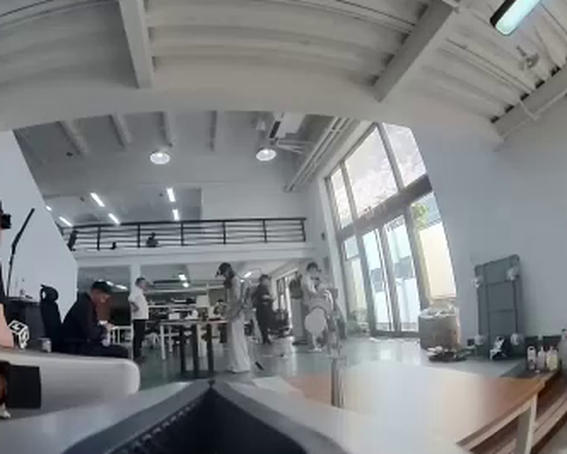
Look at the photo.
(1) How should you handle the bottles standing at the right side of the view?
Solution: Grip gently and keep them upright
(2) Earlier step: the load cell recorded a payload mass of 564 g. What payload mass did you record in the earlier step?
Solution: 564 g
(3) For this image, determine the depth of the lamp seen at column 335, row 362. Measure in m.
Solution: 0.70
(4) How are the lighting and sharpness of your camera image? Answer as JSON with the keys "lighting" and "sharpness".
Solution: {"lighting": "daylight from tall windows plus ceiling lights", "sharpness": "soft, slightly blurry"}
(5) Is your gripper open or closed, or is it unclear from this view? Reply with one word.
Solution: Unclear
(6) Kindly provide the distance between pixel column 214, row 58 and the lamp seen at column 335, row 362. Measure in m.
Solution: 2.10
